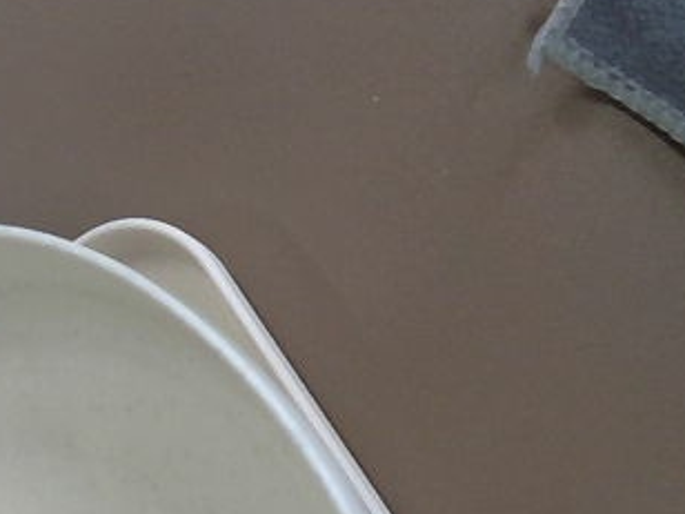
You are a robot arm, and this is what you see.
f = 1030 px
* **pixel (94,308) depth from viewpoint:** 211mm
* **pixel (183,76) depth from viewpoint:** 284mm
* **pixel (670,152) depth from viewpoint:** 222mm
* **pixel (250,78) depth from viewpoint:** 274mm
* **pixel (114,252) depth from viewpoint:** 283mm
